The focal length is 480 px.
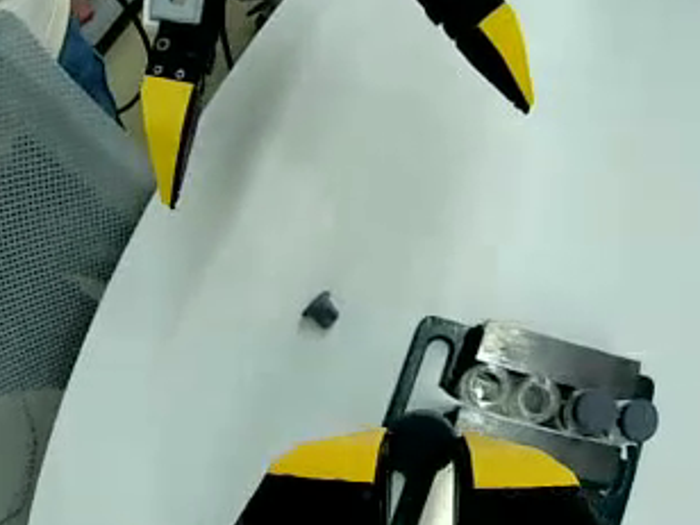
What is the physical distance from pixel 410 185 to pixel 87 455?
25.7 centimetres

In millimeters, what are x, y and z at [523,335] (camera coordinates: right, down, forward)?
(77, 34, 205)

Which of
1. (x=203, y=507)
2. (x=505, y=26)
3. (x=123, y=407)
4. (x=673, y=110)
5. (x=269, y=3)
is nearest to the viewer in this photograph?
(x=505, y=26)

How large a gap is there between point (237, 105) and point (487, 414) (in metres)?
0.250

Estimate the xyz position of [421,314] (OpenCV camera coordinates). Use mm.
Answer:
(38, 28, 256)

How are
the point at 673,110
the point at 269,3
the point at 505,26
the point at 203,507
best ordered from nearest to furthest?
the point at 505,26
the point at 203,507
the point at 673,110
the point at 269,3

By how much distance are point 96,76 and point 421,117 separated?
0.263m

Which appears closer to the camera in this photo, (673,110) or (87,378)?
(87,378)

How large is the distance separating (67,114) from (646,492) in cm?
39.7

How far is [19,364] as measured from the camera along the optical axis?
266 millimetres

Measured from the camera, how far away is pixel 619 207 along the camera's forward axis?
266 mm

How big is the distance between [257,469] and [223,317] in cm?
8.5

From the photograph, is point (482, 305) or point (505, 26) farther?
point (482, 305)

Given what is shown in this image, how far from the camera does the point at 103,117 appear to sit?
26.6 centimetres

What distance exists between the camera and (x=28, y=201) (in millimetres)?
251

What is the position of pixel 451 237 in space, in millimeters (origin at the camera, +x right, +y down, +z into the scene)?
(57, -14, 269)

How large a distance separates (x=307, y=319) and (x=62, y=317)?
0.583 feet

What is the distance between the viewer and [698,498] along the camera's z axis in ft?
0.657

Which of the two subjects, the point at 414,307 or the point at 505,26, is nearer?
the point at 505,26

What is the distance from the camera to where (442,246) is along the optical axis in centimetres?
26.8

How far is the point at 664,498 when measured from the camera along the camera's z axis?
0.671ft

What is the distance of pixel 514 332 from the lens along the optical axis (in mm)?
205

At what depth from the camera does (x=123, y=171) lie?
0.291 meters
